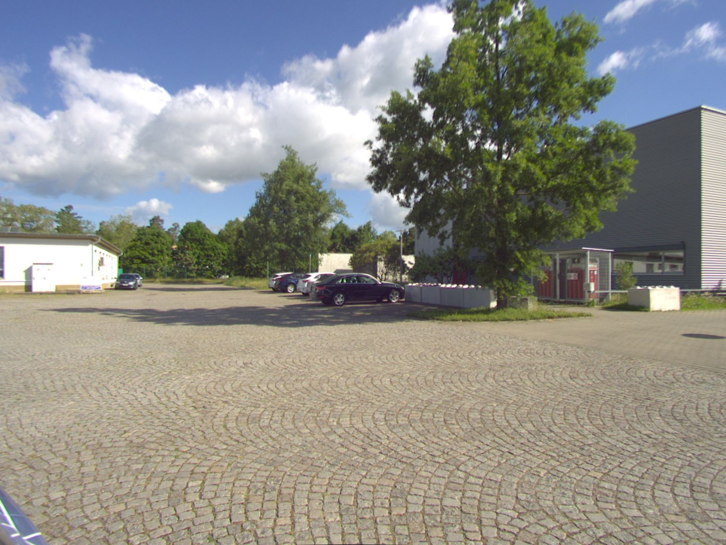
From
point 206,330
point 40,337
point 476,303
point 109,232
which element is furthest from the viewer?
point 109,232

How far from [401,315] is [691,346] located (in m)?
8.33

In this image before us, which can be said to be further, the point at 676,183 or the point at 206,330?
the point at 676,183

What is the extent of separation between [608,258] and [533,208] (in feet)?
24.4

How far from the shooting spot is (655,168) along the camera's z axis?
22514 mm

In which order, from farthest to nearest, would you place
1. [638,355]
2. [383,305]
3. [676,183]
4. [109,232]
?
[109,232]
[676,183]
[383,305]
[638,355]

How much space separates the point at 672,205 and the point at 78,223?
82.8m

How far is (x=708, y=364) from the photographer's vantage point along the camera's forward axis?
6789mm

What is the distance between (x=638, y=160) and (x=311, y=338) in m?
10.7

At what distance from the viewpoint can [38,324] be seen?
519 inches

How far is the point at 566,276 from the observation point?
2026cm

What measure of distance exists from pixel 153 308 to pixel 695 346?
20.9 metres

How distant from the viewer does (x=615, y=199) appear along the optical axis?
54.8 ft

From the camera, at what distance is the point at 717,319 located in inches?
505

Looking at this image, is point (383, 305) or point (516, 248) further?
point (383, 305)

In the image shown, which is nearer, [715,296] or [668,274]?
[715,296]

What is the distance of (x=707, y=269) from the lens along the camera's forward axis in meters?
20.8

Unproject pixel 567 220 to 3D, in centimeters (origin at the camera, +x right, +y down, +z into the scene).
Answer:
(661, -163, 1476)

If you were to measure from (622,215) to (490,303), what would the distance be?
1197 centimetres

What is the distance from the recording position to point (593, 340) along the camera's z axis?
9.39 meters

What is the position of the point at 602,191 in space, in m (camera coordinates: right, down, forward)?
(7.62, -2.51, 14.53)

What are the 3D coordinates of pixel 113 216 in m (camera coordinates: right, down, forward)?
(-44.19, -9.64, 79.09)

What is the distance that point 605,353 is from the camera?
7932 millimetres
